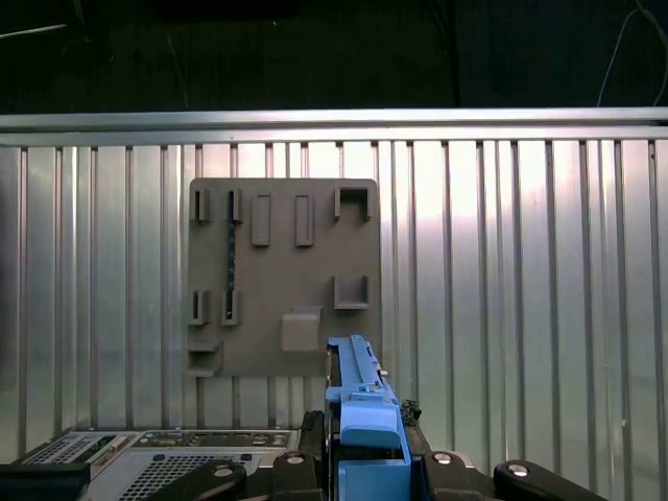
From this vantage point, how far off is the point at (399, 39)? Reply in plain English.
The camera is 1.3 m from the point at (399, 39).

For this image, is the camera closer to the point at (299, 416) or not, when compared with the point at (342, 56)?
yes

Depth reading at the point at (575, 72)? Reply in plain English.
The depth is 1.3 m.

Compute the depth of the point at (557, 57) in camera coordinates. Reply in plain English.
Depth: 1.3 m.

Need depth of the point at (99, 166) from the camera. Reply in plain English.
It's roughly 0.5 m from the lens.

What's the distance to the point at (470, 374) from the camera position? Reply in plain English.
I'd say 0.5 m.

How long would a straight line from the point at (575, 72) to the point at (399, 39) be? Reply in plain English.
About 0.6 m, straight-line.

